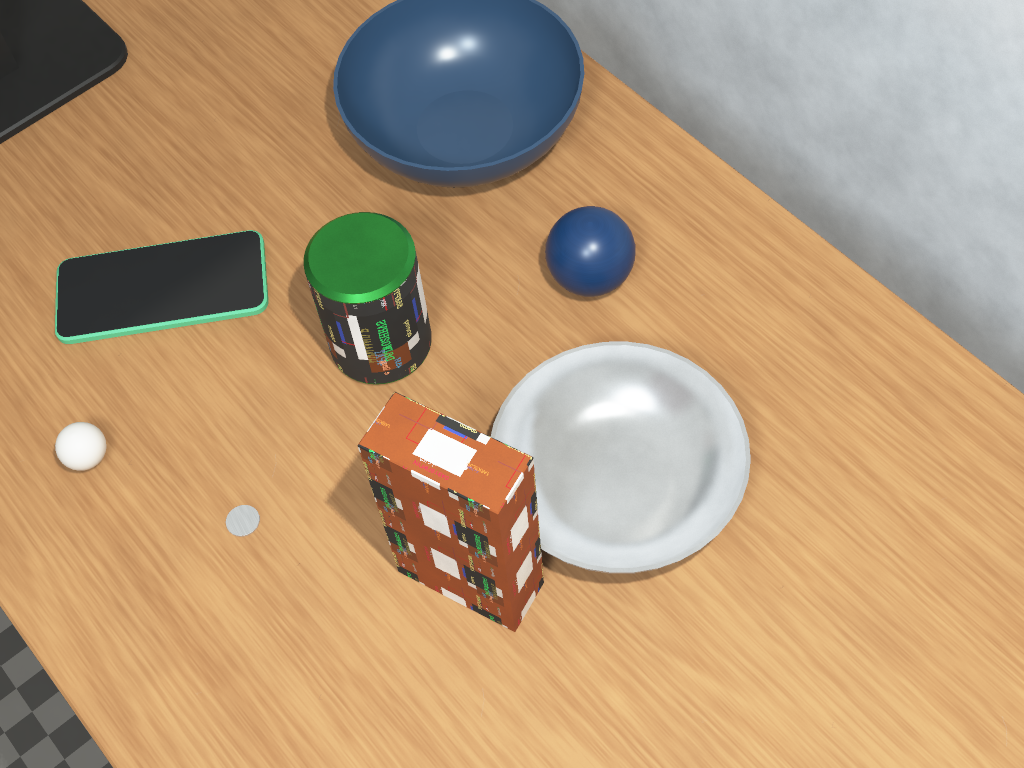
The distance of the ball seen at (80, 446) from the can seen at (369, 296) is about 22.7 centimetres.
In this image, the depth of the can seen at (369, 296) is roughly 84.6 centimetres.
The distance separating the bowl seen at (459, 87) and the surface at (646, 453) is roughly 36.6 centimetres.
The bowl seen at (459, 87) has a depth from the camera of 107.5 centimetres.
